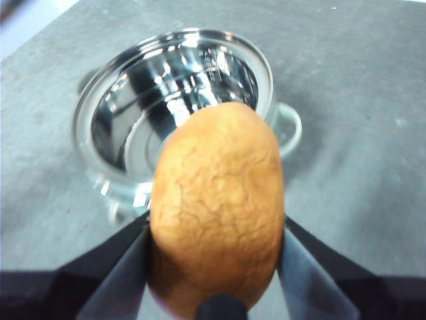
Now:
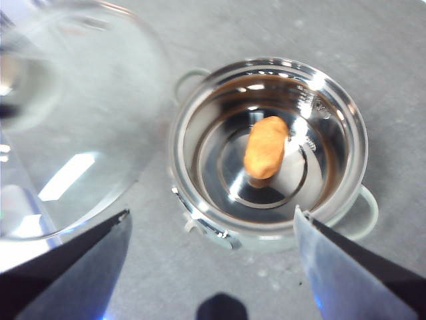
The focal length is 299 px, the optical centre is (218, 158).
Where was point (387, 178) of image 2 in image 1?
[321, 120]
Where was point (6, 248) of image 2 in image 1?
out of view
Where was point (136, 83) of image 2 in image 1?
[58, 121]
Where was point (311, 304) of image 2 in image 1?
hidden
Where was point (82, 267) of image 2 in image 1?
on the gripper
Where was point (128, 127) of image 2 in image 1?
[53, 163]
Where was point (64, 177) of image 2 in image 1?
out of view
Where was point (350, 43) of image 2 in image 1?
[250, 30]
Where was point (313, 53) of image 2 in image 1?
hidden
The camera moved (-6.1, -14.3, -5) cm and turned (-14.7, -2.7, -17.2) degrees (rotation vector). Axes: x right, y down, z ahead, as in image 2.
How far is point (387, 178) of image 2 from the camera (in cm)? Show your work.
Same point in image 1: (321, 120)
Lens distortion: small
With the camera's turn undone = (321, 120) rotated by (14.7, 2.7, 17.2) degrees = (362, 75)
Parallax in y = 75 - 178 = -103 px
Pixels from centre = 75 - 158 = -83 px
Depth = (focal length * move down - pixels from centre * move ahead) / parallax = (299 * (-14.3) - (-83) * (-5)) / (-103) = (-4275.7 - 415) / (-103) = -4690.7 / (-103) = 45.5 cm
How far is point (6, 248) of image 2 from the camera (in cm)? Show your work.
Same point in image 1: out of view, so can't triangulate
Estimated depth ~ 49.4 cm
